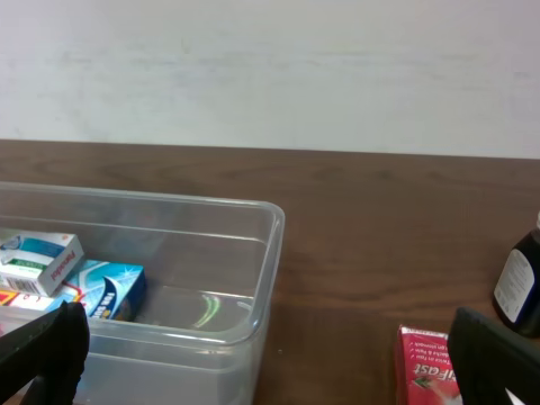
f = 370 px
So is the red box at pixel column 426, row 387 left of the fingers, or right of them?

right

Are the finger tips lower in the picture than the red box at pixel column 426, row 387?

no

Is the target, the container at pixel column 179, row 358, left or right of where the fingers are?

left

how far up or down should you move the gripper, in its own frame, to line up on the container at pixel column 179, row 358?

down: 8.3 cm

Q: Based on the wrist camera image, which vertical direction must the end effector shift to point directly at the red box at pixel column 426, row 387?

down

